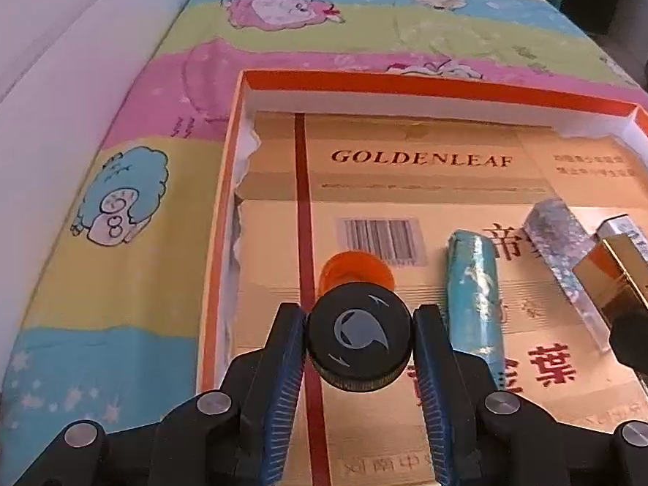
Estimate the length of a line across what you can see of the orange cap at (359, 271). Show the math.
True span ~ 2.9 cm
Opposite edges: (320, 274), (390, 269)
Span in the image = sqrt((390 - 320)**2 + (274 - 269)**2) = 70 px
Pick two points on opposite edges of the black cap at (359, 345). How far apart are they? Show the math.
True span ~ 3.0 cm
Opposite edges: (359, 282), (359, 391)
Span in the image = 391 - 282 = 109 px
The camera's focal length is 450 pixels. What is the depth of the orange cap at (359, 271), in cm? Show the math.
Depth = focal length * true span / span in the image = 450 * 2.9 / 70 = 18.6 cm
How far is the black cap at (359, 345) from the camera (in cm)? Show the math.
Depth = focal length * true span / span in the image = 450 * 3.0 / 109 = 12.4 cm
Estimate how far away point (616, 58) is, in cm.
192.6
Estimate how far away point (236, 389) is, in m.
0.085
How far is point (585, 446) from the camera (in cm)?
6.8
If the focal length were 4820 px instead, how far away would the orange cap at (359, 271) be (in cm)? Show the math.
Depth = focal length * true span / span in the image = 4820 * 2.9 / 70 = 199.7 cm
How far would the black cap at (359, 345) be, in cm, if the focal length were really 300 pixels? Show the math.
Depth = focal length * true span / span in the image = 300 * 3.0 / 109 = 8.3 cm
